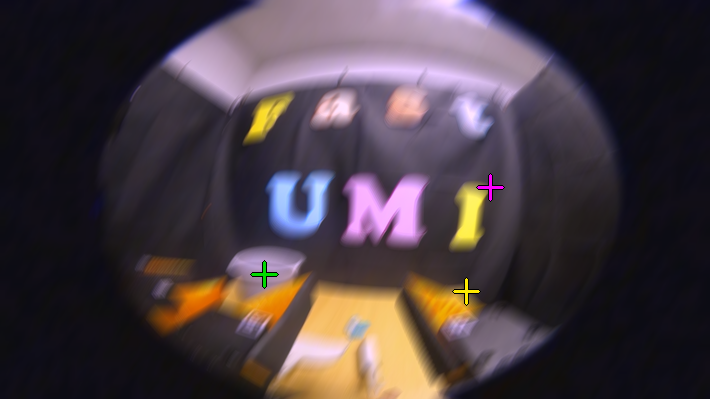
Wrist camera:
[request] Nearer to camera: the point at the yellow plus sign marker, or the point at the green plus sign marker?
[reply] the point at the green plus sign marker
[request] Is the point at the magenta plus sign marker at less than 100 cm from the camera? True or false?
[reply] true
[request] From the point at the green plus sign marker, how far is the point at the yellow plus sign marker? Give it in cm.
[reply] roughly 88.7 cm
